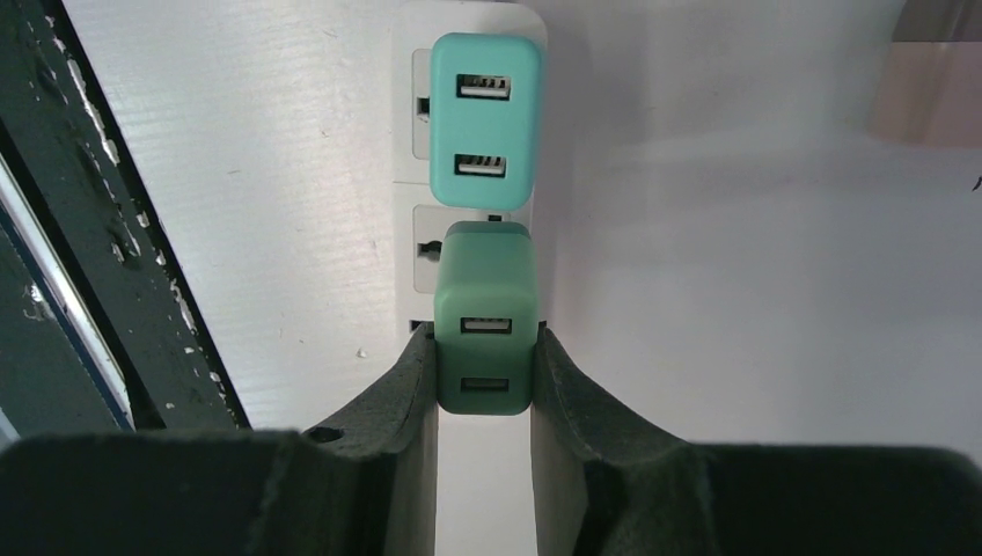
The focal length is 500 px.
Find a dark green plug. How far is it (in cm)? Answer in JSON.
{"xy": [486, 313], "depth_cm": 12.2}
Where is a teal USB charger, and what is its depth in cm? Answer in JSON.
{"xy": [486, 117], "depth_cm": 12.6}
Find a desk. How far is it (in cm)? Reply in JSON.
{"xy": [754, 291], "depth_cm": 21.2}
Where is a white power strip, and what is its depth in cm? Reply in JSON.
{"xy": [411, 232], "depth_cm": 20.4}
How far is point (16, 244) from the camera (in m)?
0.217
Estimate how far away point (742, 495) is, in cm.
3.2
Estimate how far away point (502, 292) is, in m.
0.121
